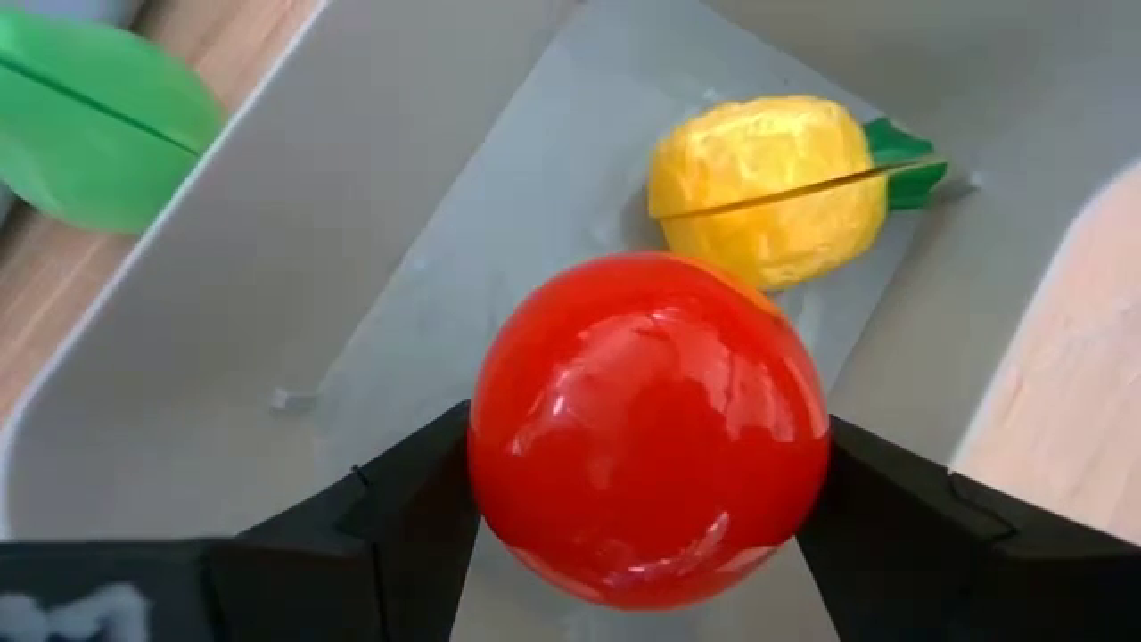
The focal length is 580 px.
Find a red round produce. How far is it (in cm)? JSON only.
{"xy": [646, 428], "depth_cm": 7.5}
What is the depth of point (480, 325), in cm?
16.3
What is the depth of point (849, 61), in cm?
16.4
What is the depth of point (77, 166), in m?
0.133
